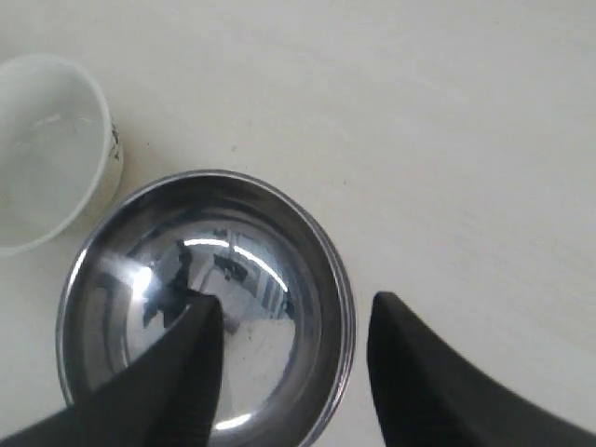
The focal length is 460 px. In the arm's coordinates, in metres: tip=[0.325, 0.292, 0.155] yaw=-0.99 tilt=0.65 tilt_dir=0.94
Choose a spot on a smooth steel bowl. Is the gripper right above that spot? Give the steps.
Smooth steel bowl: pixel (218, 233)
Spot straight below the gripper: (341, 326)
Error right in the picture: about -0.062 m
Error up in the picture: about 0.044 m
Picture right, in the arm's axes = (cos(yaw), sin(yaw)) = (cos(-0.99), sin(-0.99)) = (0.549, -0.836)
Picture up, in the arm's axes = (-sin(yaw), cos(yaw)) = (0.836, 0.549)
Move = error right * picture right + error up * picture up = -0.062 * (0.549, -0.836) + 0.044 * (0.836, 0.549) = (0.003, 0.076) m
Target = tip + move = (0.325, 0.292) + (0.003, 0.076) = (0.328, 0.368) m
Length of the move = sqrt(0.003^2 + 0.076^2) = 0.076 m
Lined up (within 0.02 m)? 0.076 >= 0.02, so no
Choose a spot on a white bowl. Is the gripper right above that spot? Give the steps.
White bowl: pixel (60, 151)
Spot straight below the gripper: (341, 326)
Error right in the picture: about -0.208 m
Error up in the picture: about 0.117 m
Picture right, in the arm's axes = (cos(yaw), sin(yaw)) = (cos(-0.99), sin(-0.99)) = (0.549, -0.836)
Picture up, in the arm's axes = (-sin(yaw), cos(yaw)) = (0.836, 0.549)
Move = error right * picture right + error up * picture up = -0.208 * (0.549, -0.836) + 0.117 * (0.836, 0.549) = (-0.016, 0.238) m
Target = tip + move = (0.325, 0.292) + (-0.016, 0.238) = (0.309, 0.530) m
Length of the move = sqrt((-0.016)^2 + 0.238^2) = 0.239 m
Lined up (within 0.02 m)? 0.239 >= 0.02, so no
